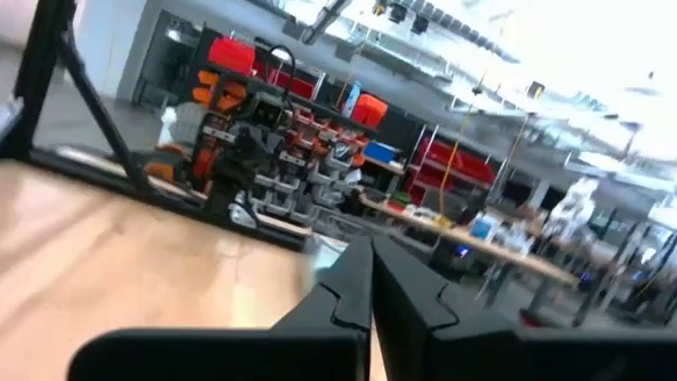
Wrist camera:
Camera distance of point [182, 144]? Measure in m.
2.74m
does the camera sit more than 9.5m from point [359, 64]
True or false?
false
Let me know the depth of point [625, 22]. Measure in m.
3.35m
How far are point [131, 88] and point [359, 64] from each other? Measure in m.
2.98m
What depth would a depth sensor at the camera report for point [324, 64]? Measure in m.
4.92m
how far away is point [426, 117] from the camera in this shot
Measure in m.
5.13m
Please report the distance between the lens and point [460, 71]. Measure in m.
4.87m
please estimate depth for point [131, 88]
Measure in m.
4.77m
